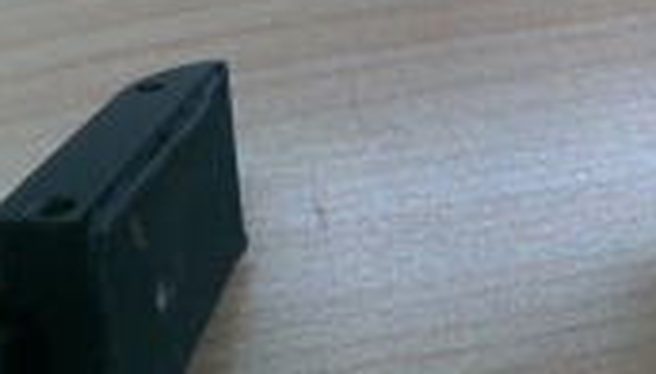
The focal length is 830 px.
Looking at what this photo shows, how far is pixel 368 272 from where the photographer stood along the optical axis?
4.48 inches

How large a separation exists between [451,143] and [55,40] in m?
0.059

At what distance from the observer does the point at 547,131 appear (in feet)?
0.396

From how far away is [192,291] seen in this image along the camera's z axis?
0.296ft

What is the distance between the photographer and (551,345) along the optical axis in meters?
0.110

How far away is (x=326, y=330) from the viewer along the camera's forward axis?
0.111 metres

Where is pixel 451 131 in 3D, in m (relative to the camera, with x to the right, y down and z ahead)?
(0.019, -0.008, 0.121)

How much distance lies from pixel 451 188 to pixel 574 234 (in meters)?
0.019

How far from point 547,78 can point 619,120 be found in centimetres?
1.3

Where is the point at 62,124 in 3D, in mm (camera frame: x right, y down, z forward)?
(-36, -9, 122)

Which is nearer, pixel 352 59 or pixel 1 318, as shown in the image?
pixel 1 318

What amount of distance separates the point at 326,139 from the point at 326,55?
14mm

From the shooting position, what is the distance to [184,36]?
127 millimetres

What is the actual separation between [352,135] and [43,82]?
0.145 feet

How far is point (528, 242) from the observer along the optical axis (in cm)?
11.5

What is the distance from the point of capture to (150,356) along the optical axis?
0.266 feet

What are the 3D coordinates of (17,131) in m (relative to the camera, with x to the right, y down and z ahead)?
(-0.042, -0.008, 0.122)

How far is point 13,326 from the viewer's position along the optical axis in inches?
2.93

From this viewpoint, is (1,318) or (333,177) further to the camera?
(333,177)

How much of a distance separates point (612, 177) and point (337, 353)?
47 millimetres
